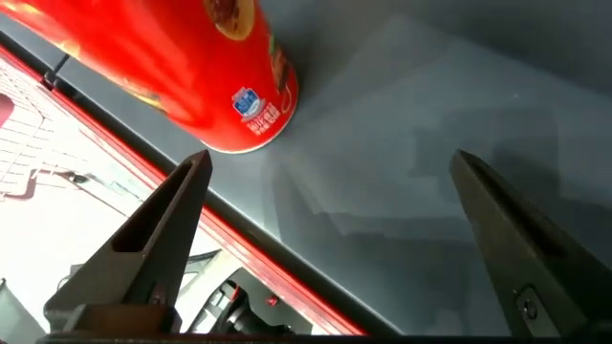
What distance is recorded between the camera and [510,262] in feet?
0.28

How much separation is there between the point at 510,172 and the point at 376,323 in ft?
0.31

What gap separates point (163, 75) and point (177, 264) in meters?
0.07

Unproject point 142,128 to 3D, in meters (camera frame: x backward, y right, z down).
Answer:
(-0.202, -0.105, -0.028)

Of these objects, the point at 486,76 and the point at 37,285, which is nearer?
the point at 486,76

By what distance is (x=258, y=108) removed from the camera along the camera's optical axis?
0.495ft

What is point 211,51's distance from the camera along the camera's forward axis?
111 mm

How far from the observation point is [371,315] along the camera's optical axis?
0.15 meters

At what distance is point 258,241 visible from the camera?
0.17 metres

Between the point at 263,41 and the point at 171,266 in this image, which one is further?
the point at 263,41

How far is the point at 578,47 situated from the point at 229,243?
20.3 centimetres

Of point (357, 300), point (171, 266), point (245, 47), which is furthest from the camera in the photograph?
point (357, 300)

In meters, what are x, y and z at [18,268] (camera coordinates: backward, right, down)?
(-1.387, -1.275, 0.426)

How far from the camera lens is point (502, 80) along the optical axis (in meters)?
0.15

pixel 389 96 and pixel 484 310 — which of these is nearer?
pixel 484 310

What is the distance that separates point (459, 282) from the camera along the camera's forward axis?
0.14 meters

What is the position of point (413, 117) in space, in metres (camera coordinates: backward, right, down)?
(-0.159, 0.055, -0.028)

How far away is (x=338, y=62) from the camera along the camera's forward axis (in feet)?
0.57

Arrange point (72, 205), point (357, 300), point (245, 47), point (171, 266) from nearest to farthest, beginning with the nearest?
point (171, 266) < point (245, 47) < point (357, 300) < point (72, 205)

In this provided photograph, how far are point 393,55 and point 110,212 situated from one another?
1.42 meters

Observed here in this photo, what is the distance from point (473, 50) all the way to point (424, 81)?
0.098 ft

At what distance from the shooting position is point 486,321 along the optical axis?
0.436 ft

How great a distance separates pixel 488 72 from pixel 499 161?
4.6 centimetres
